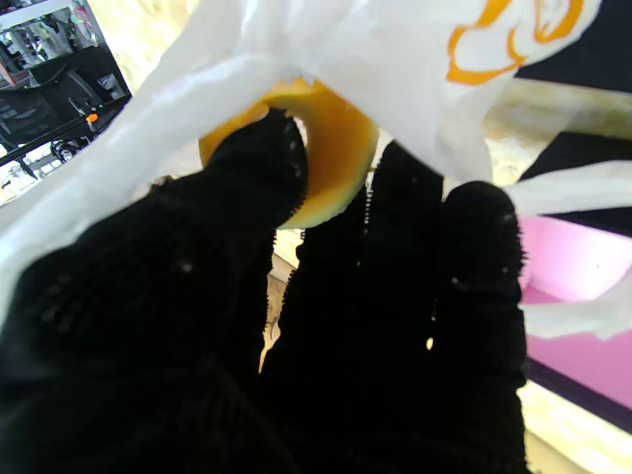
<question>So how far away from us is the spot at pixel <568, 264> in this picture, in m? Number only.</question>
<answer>0.258</answer>
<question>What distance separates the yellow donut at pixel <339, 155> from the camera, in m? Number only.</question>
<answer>0.110</answer>
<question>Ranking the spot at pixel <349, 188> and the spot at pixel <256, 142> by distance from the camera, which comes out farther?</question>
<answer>spot at pixel <349, 188></answer>
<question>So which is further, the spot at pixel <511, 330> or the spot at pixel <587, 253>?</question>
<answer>spot at pixel <587, 253></answer>
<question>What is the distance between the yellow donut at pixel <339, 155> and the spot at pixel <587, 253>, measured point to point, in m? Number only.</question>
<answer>0.216</answer>
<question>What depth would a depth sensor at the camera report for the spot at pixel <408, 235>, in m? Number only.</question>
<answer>0.104</answer>
